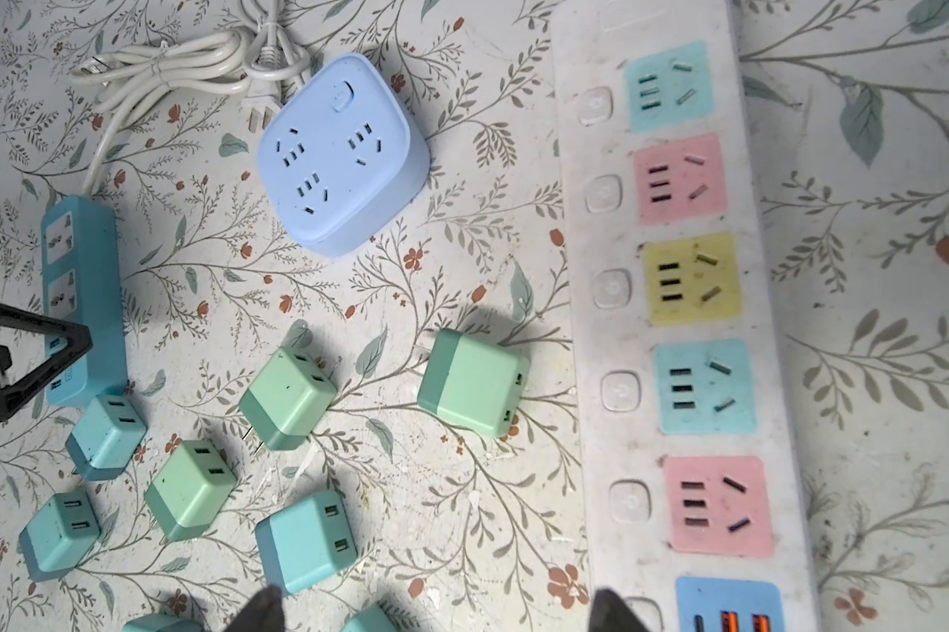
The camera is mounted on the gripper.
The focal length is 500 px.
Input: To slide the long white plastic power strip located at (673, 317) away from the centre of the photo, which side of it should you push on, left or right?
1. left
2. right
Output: 1
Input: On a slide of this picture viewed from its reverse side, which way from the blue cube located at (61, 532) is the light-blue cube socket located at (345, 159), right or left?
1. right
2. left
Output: 2
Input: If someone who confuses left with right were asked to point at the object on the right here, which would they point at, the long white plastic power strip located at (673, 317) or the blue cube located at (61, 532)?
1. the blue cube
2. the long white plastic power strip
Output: 1
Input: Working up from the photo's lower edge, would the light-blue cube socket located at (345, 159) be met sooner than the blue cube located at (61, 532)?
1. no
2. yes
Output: 1
